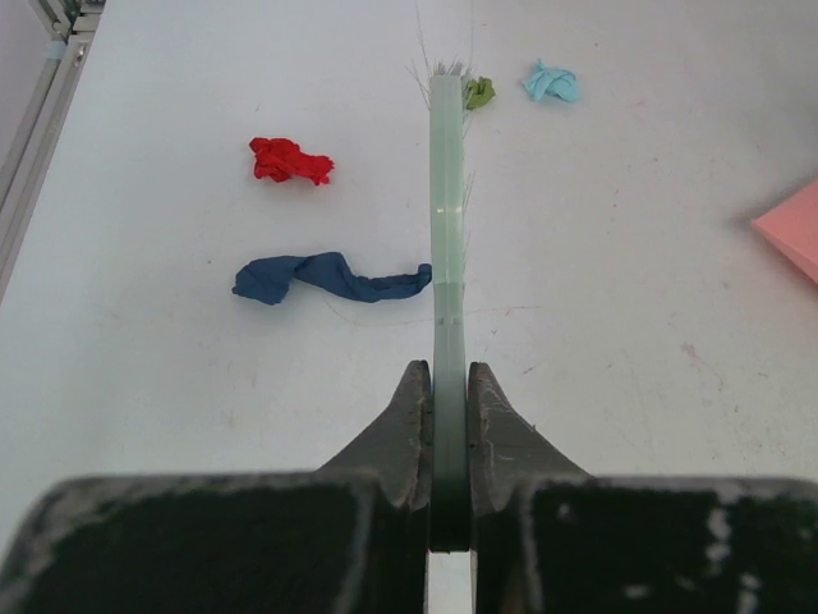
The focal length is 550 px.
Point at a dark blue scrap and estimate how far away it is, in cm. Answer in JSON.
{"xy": [329, 276], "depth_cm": 40.6}
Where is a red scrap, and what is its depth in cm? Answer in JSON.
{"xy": [290, 161], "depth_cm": 45.1}
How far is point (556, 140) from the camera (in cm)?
49.9
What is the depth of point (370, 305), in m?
0.410
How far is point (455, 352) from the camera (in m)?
0.135
